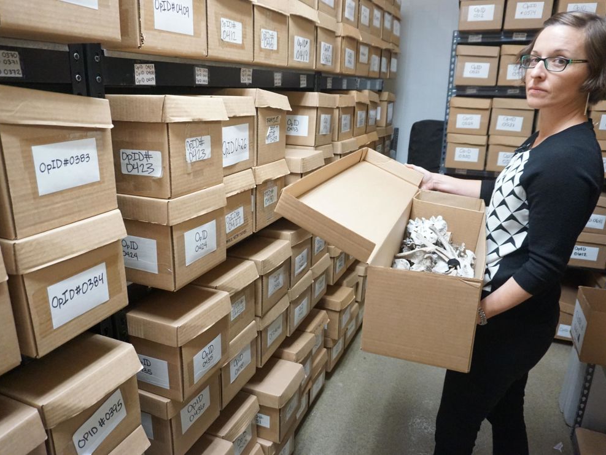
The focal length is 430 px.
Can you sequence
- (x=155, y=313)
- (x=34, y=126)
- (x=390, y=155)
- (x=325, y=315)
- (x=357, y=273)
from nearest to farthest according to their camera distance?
(x=34, y=126) → (x=155, y=313) → (x=325, y=315) → (x=357, y=273) → (x=390, y=155)

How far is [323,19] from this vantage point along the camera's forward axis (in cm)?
174

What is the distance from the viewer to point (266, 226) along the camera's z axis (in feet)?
5.56

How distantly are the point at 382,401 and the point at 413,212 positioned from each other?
1130 millimetres

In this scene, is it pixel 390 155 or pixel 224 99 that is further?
pixel 390 155

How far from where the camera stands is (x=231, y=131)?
1.20 meters

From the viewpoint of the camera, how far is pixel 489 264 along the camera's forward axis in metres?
1.16

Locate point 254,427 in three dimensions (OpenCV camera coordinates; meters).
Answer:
(-0.18, 0.72, 1.57)

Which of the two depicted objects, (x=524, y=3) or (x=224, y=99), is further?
(x=524, y=3)

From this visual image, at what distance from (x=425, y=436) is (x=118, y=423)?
4.81ft

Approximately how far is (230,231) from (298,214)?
31cm

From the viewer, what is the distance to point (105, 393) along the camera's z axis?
2.64 feet

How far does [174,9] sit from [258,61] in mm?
410

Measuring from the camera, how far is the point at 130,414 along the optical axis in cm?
91

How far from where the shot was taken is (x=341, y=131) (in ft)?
6.73

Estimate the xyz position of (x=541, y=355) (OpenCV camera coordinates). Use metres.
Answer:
(0.66, 0.35, 1.21)

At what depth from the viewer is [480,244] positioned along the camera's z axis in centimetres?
114

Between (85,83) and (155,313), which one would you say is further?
(155,313)

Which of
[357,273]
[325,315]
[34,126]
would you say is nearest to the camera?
[34,126]

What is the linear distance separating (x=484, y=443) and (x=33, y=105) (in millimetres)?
2042

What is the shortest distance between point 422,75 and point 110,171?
9.74 feet

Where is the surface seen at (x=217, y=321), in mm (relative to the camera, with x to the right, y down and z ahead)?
(-231, 255, 1169)

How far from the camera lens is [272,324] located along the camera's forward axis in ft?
5.31
